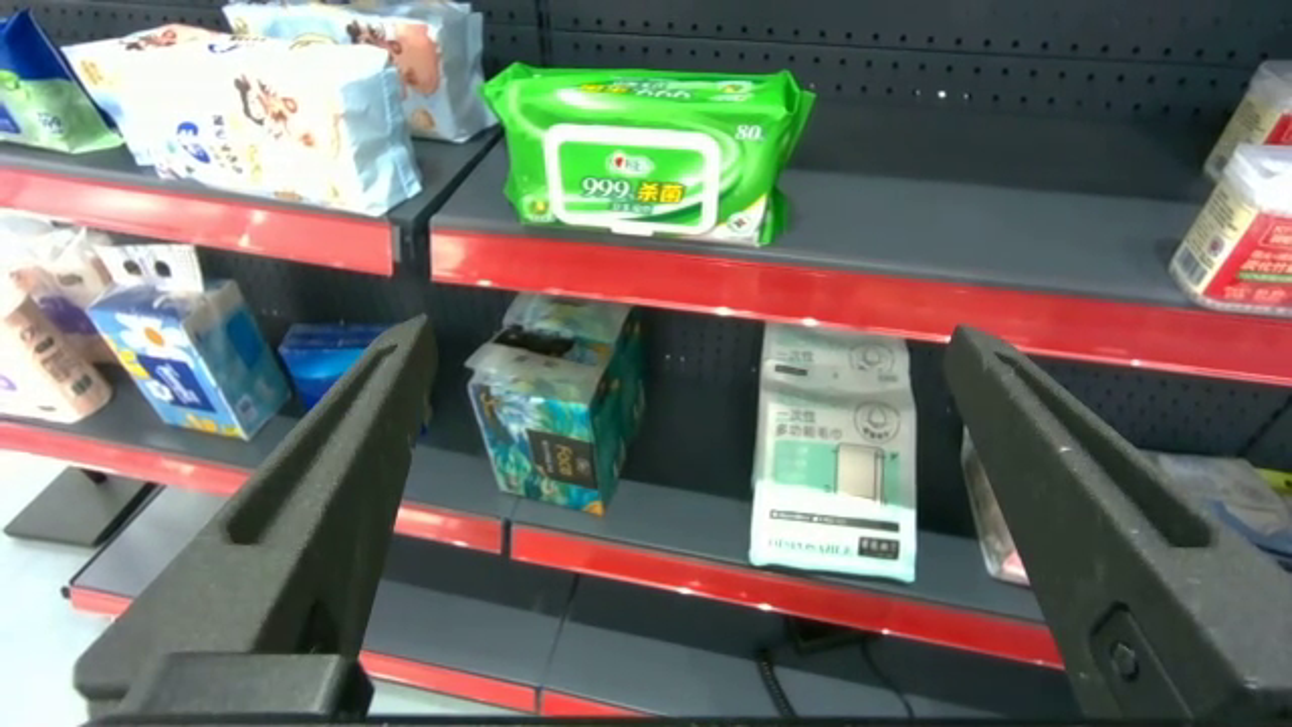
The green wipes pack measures 11 cm across.
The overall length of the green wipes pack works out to 18 cm.
